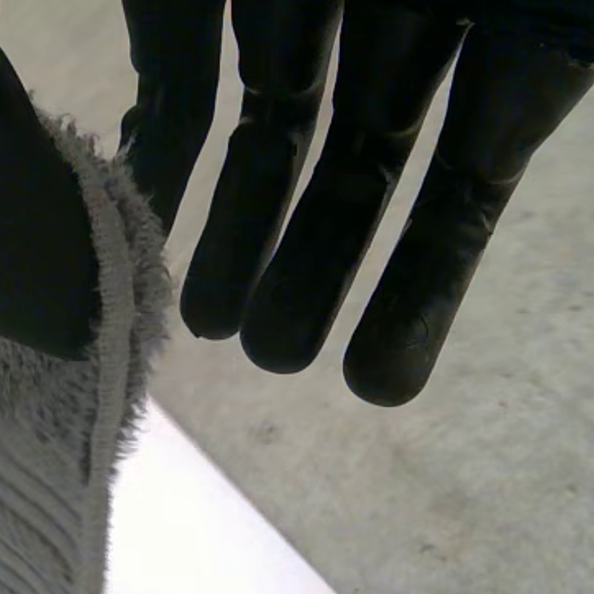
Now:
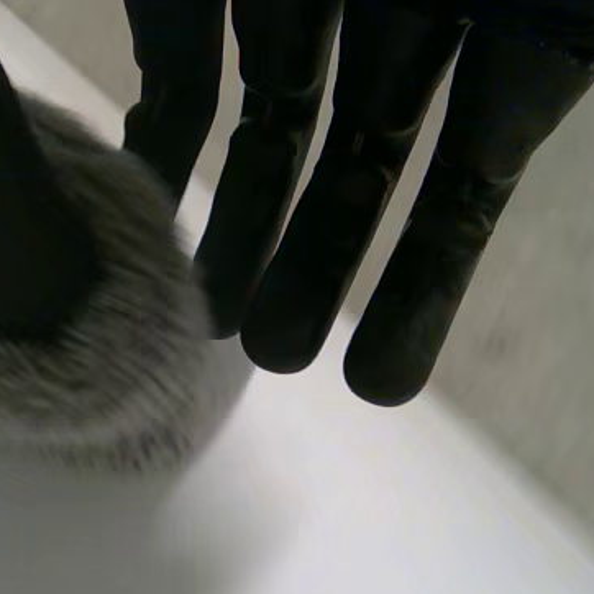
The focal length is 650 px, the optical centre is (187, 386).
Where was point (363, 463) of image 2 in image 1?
[128, 545]
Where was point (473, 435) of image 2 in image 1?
[250, 503]
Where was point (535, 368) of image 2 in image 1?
[293, 452]
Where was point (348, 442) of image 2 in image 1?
[119, 528]
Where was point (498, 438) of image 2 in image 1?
[268, 506]
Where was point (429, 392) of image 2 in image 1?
[218, 468]
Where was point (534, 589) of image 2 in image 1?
out of view
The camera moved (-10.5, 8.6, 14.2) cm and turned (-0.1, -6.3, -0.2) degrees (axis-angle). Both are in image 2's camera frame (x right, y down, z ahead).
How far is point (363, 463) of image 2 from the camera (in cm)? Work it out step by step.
In image 1: (128, 545)
Lens distortion: small
With the camera's turn undone = (128, 545) rotated by (0.1, 6.3, 0.2) degrees = (199, 543)
Shift in x = 199 - 363 = -164 px
Pixels from centre = 199 - 187 = 12 px
Depth = (focal length × move right - pixels from centre × move ahead) / shift = (650 × (-10.5) - 12 × 14.2) / (-164) = (-6825 - 170.4) / (-164) = -6995.4 / (-164) = 42.7 cm
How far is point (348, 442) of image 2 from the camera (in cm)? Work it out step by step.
In image 1: (119, 528)
Lens distortion: small
With the camera's turn undone = (119, 528) rotated by (0.1, 6.3, 0.2) degrees = (190, 526)
Shift in x = 190 - 348 = -158 px
Pixels from centre = 190 - 187 = 3 px
Depth = (focal length × move right - pixels from centre × move ahead) / shift = (650 × (-10.5) - 3 × 14.2) / (-158) = (-6825 - 42.6) / (-158) = -6867.6 / (-158) = 43.5 cm
